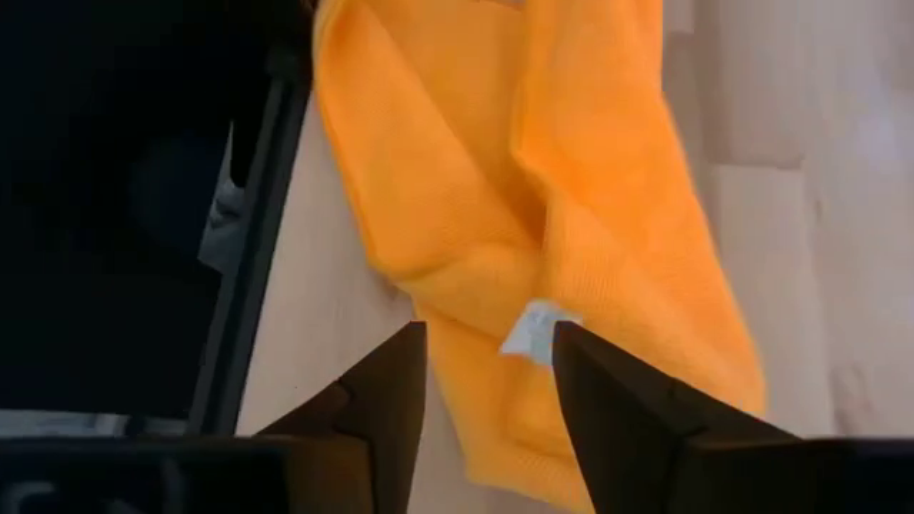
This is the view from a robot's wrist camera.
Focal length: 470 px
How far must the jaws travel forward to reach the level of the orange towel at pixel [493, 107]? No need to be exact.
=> 13 centimeters.
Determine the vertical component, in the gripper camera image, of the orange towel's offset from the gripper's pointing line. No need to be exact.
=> Up 5 centimeters.
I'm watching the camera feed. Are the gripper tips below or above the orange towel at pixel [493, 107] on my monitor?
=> Below.
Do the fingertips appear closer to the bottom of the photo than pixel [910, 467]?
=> No.
